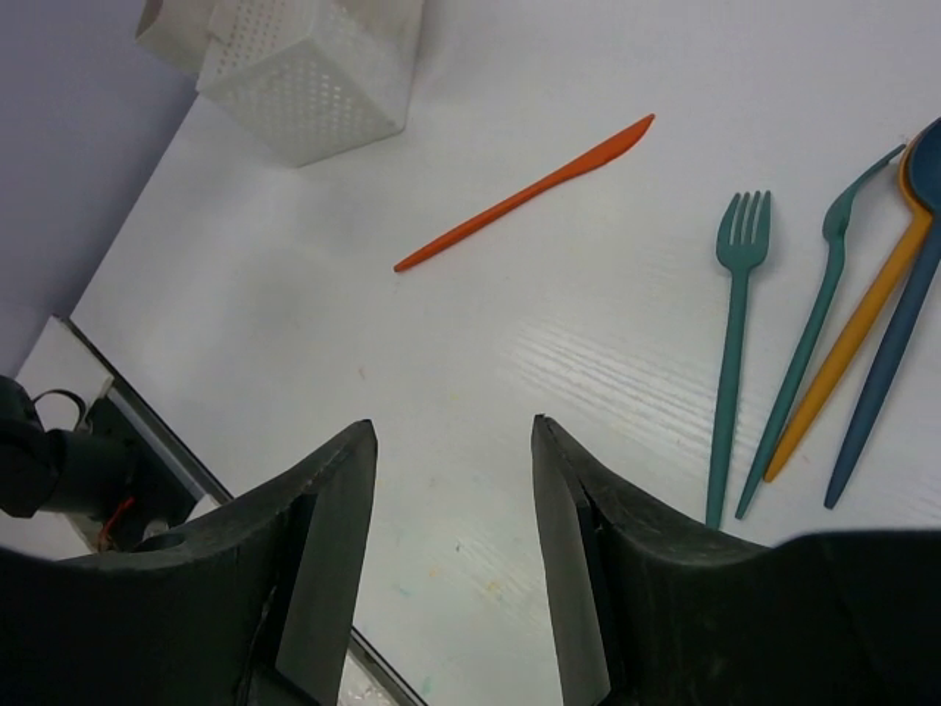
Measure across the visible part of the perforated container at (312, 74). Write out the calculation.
Physical size ≈ 15.6 cm
Edge pixels: (197, 83), (410, 83)
Size in pixels = 410 - 197 = 213 px
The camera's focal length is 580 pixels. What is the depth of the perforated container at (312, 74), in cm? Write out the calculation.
Distance from the camera = focal length × physical size / size in pixels = 580 × 15.6 / 213 = 42.5 cm
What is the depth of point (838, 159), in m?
0.275
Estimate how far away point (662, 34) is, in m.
0.350
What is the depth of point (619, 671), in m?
0.067
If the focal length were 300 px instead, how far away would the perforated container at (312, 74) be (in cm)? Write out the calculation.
Distance from the camera = focal length × physical size / size in pixels = 300 × 15.6 / 213 = 22.0 cm
